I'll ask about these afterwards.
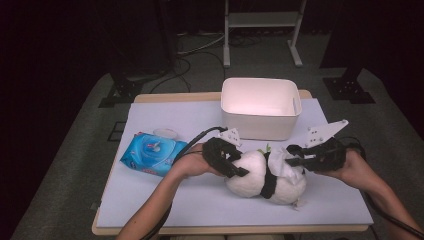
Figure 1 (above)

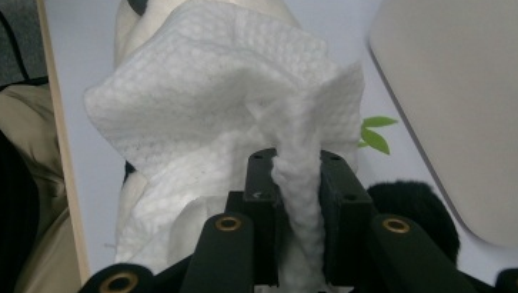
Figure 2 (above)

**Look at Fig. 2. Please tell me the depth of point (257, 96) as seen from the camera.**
roughly 112mm

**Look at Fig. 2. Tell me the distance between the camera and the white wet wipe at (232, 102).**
roughly 114mm

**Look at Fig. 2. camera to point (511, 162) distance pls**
roughly 195mm

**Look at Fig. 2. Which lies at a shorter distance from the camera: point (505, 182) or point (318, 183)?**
point (318, 183)

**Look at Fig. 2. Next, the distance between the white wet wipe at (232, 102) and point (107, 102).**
roughly 43mm

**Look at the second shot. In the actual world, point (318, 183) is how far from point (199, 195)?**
roughly 44mm

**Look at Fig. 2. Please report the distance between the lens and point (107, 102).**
roughly 108mm

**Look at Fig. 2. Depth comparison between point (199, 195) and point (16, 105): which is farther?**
point (16, 105)

